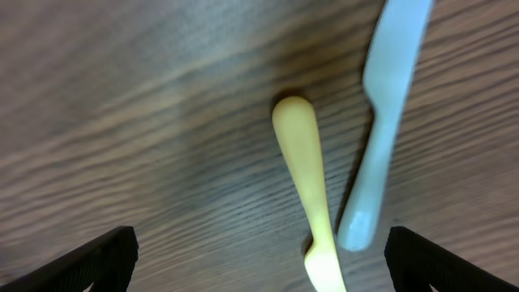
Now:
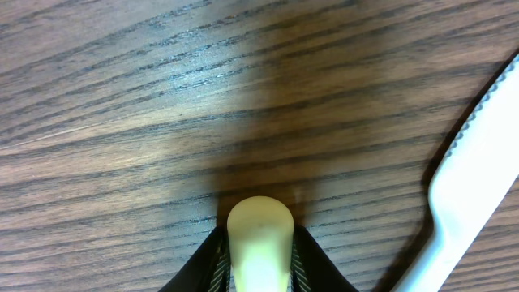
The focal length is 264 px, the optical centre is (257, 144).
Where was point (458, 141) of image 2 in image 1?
[372, 48]
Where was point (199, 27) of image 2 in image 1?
[205, 10]
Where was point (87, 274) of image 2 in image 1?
[160, 188]
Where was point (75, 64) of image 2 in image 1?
[140, 45]
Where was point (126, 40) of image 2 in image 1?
[166, 26]
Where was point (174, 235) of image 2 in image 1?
[210, 149]
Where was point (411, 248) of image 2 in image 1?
[367, 133]
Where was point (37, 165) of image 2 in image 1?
[124, 114]
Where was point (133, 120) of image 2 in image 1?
[175, 73]
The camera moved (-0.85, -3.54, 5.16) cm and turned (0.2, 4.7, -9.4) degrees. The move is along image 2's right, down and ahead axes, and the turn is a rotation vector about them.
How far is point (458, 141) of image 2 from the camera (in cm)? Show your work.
In image 1: (372, 48)
Lens distortion: small
With the camera's turn undone = (372, 48) rotated by (-0.2, -4.7, 9.4) degrees = (360, 70)
Parallax in x = 360 - 458 = -98 px
Pixels from centre = 360 - 257 = 103 px
Depth = (focal length * move right - pixels from centre * move ahead) / parallax = (264 * (-0.85) - 103 * 5.16) / (-98) = (-224.4 - 531.48) / (-98) = -755.88 / (-98) = 7.7 cm
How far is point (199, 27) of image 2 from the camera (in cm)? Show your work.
In image 1: (205, 10)
Lens distortion: small
With the camera's turn undone = (205, 10) rotated by (-0.2, -4.7, 9.4) degrees = (205, 0)
Parallax in y = 0 - 27 = -27 px
Pixels from centre = 0 - 144 = -144 px
Depth = (focal length * move down - pixels from centre * move ahead) / parallax = (264 * (-3.54) - (-144) * 5.16) / (-27) = (-934.56 - (-743.04)) / (-27) = -191.52 / (-27) = 7.1 cm
